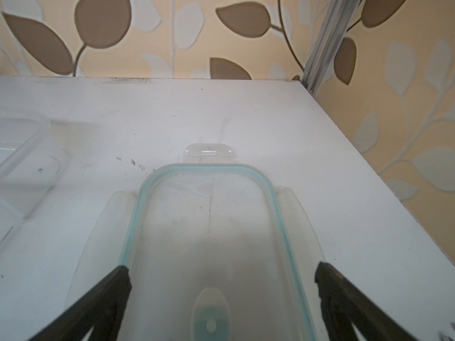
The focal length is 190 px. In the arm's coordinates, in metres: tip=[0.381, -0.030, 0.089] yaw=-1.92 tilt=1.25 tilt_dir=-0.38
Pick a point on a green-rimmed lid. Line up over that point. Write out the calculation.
Green-rimmed lid: pixel (209, 213)
Where the gripper would land: (212, 314)
Offset right in the image ≈ -0.006 m
Offset up in the image ≈ 0.085 m
Image right, in the arm's axes = (cos(yaw), sin(yaw)) = (cos(-1.92), sin(-1.92)) = (-0.342, -0.940)
Image up, in the arm's axes = (-sin(yaw), cos(yaw)) = (0.940, -0.342)
Move = offset right × image right + offset up × image up = -0.006 × (-0.342, -0.940) + 0.085 × (0.940, -0.342) = (0.082, -0.023) m
Goal = tip + move = (0.381, -0.030) + (0.082, -0.023) = (0.463, -0.053) m
Length of the move = √(0.082² + (-0.023)²) = 0.085 m
Already lined up (within 0.02 m)? 0.085 ≥ 0.02, so no
